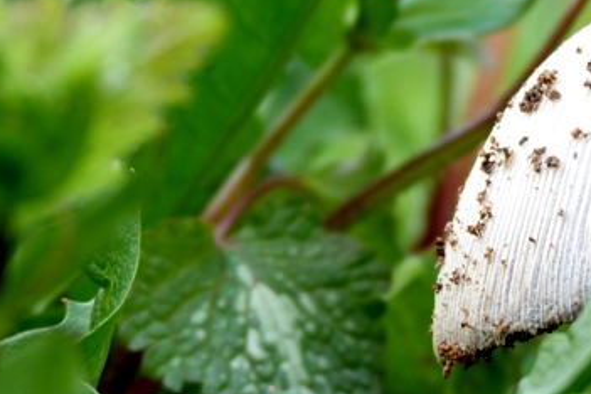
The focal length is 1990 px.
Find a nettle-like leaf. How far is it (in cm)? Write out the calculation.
Location: (261, 312)
Opposite edges: (133, 288), (379, 339)
Size in pixels = sqrt((379 - 133)^2 + (339 - 288)^2) = 251 px
Real size: about 2.6 cm
Depth = focal length * real size / size in pixels = 1990 * 2.6 / 251 = 20.6 cm
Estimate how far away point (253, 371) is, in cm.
19.9
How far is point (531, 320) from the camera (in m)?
0.161
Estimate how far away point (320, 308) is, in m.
0.209
